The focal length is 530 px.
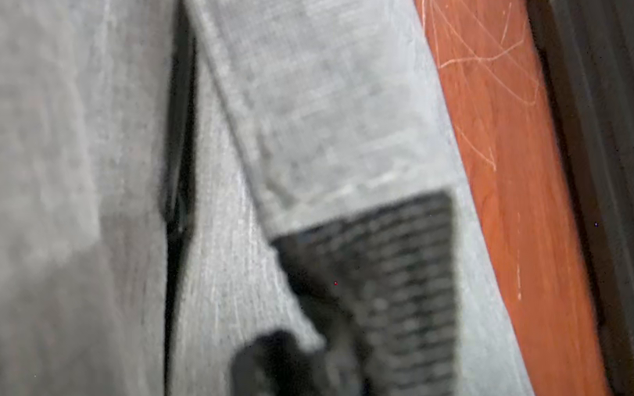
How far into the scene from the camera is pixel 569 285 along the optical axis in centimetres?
41.9

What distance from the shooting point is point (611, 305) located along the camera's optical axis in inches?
16.54

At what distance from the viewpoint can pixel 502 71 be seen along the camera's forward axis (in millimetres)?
440

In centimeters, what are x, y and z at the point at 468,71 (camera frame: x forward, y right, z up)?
(40.4, 9.3, 7.9)

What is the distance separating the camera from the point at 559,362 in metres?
0.382

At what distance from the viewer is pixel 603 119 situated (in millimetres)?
444

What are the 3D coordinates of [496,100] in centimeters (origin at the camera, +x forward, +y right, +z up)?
(41.9, 11.3, 6.2)

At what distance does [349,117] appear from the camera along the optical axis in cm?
7.5

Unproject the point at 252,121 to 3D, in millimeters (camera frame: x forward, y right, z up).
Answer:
(72, -9, 10)

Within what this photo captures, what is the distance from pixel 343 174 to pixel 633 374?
39.2 centimetres

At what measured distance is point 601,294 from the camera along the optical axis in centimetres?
42.7

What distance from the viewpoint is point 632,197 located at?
41.9 cm

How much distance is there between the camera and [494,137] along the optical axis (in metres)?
0.404
